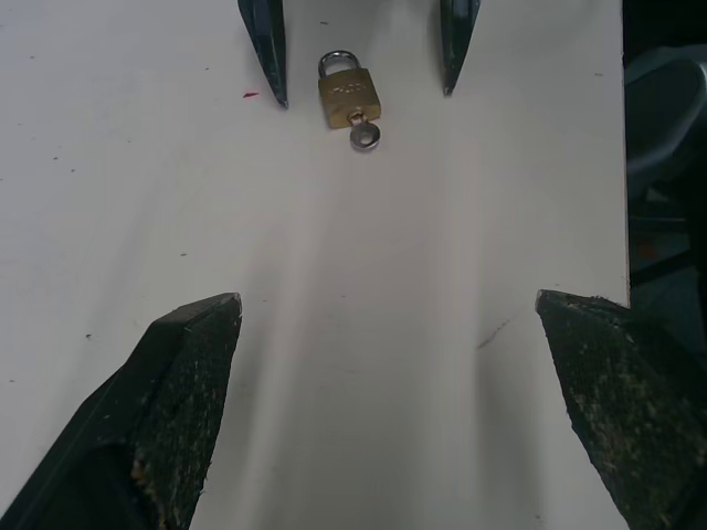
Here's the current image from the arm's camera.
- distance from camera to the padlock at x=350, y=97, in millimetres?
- Looks like 178 millimetres.
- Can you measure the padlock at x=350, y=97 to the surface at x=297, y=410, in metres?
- approx 0.123 metres
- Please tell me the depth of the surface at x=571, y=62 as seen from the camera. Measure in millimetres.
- Maybe 192 millimetres.
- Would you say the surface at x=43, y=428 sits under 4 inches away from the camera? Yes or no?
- no
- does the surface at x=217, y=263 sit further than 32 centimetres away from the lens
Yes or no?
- no
